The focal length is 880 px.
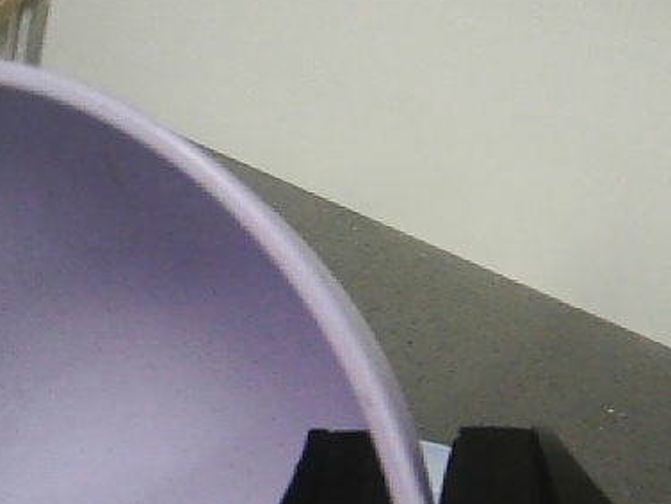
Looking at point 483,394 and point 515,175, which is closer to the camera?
point 483,394

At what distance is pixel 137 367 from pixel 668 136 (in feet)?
2.236

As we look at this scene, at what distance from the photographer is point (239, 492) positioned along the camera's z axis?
0.154 metres

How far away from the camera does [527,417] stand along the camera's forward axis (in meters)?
0.663

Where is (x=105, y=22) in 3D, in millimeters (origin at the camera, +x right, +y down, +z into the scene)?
(-265, -268, 1072)

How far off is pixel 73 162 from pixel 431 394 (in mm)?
567

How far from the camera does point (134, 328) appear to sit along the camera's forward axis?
15.4 centimetres

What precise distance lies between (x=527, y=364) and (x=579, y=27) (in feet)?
0.981

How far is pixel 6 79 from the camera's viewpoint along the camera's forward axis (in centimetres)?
11.6

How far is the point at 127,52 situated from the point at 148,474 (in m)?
0.970

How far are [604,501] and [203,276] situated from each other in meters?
0.074

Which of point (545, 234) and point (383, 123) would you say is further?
point (383, 123)

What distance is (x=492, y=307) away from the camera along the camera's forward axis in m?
0.813

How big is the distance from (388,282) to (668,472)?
305 mm

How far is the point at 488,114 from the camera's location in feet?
2.735

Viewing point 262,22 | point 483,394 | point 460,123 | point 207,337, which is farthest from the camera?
point 262,22

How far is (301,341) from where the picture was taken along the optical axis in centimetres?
13.7

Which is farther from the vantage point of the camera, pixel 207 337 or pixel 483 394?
pixel 483 394

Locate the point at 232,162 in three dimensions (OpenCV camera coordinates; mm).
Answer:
(-113, -99, 1000)

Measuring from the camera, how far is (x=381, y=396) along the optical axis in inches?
3.60

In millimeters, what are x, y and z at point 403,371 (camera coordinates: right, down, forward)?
(54, 95, 696)

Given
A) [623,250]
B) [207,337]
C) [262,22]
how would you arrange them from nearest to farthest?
[207,337], [623,250], [262,22]

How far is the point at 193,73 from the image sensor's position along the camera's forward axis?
1.022 metres
